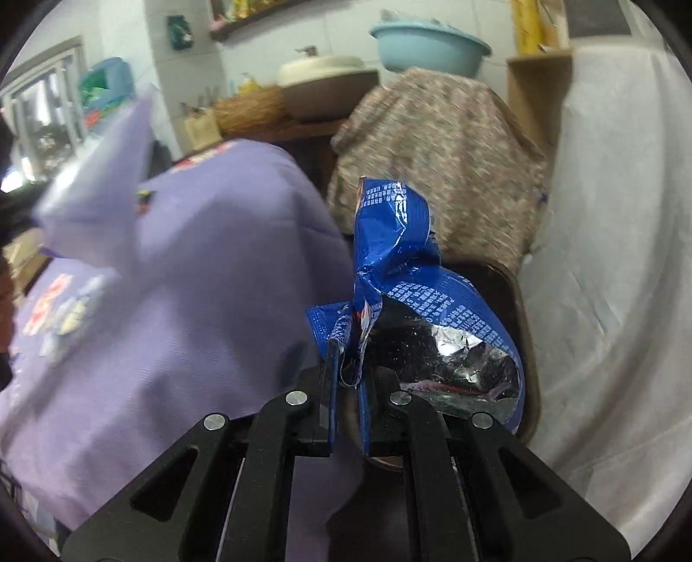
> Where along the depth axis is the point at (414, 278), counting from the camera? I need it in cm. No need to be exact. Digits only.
11
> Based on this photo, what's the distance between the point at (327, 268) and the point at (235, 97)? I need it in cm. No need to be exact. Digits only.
74
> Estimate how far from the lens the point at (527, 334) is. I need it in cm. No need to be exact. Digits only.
26
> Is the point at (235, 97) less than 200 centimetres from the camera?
Yes.
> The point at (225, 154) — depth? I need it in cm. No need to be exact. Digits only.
42
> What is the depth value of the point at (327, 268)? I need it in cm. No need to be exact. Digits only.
33
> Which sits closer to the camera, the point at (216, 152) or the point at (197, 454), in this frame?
point at (197, 454)
